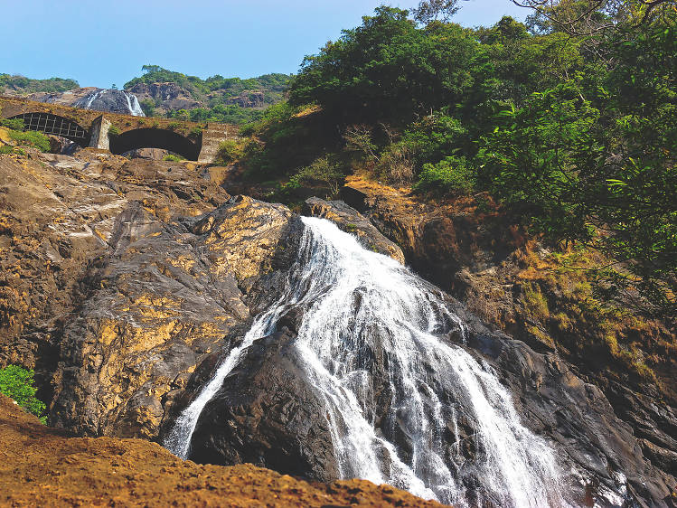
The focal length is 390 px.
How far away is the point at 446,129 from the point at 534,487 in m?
16.6

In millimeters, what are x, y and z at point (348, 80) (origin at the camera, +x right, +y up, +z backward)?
(590, 10287, -23093)

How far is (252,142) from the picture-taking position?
28.8m

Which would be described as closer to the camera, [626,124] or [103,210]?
[626,124]

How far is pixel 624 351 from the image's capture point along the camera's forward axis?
11.5m

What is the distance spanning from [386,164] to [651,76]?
14082 mm

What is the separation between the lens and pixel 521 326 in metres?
13.0

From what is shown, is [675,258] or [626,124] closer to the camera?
[675,258]

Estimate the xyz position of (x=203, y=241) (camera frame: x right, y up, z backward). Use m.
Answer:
(-4.63, 0.42, -13.36)

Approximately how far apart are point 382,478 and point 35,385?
848 centimetres

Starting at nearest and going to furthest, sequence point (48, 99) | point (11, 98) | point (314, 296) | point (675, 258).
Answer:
point (675, 258), point (314, 296), point (11, 98), point (48, 99)

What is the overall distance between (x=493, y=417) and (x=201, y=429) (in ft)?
19.7

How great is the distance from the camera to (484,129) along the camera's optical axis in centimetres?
673

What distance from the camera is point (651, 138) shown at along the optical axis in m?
5.52

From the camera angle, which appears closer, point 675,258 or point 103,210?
point 675,258

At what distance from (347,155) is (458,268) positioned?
11426mm

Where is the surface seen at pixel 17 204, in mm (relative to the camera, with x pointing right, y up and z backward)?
(-9076, 1394, -11003)

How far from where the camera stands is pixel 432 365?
9169 millimetres

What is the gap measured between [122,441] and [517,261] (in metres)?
13.2

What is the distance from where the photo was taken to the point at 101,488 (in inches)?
150

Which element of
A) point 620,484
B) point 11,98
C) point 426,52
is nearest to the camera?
point 620,484

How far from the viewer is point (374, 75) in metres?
22.4

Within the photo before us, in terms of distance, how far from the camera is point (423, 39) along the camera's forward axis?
72.7 feet
